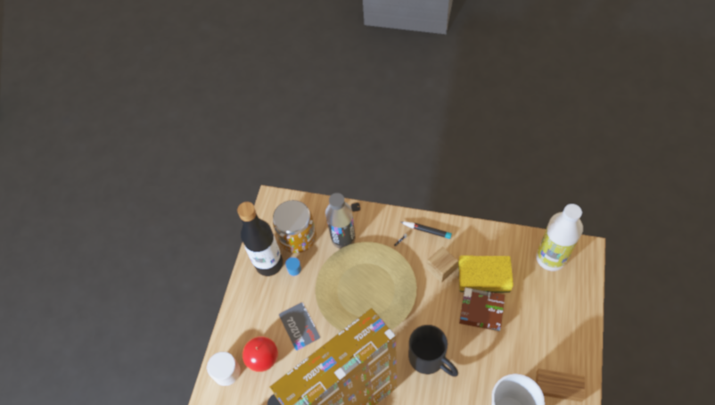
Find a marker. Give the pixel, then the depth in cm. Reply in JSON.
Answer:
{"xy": [429, 229], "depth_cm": 135.6}

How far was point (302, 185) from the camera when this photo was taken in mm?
2229

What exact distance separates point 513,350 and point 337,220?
41.8 centimetres

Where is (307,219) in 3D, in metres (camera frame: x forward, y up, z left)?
(1.293, -0.033, 0.101)

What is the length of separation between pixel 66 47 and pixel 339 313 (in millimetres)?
1954

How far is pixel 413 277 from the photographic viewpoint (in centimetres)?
130.3

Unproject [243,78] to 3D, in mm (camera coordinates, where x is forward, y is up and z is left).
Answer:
(2487, 478, 437)

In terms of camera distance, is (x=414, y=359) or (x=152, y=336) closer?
(x=414, y=359)

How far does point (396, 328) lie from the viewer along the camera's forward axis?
126.8cm

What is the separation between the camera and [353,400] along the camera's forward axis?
105.5cm

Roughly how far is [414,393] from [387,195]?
3.465 feet

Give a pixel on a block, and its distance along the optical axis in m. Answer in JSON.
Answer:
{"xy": [441, 264], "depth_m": 1.282}

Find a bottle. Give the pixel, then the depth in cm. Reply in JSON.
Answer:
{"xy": [259, 242], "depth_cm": 121.4}

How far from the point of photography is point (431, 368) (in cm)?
118.7

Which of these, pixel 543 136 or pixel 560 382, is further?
pixel 543 136

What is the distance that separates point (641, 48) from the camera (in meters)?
2.444

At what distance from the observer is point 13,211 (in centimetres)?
224.7

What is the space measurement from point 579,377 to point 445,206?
3.382ft

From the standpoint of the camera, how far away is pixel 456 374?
1.164 m

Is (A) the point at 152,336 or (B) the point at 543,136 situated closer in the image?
(A) the point at 152,336

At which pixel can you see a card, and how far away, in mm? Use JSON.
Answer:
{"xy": [299, 326], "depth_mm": 1282}
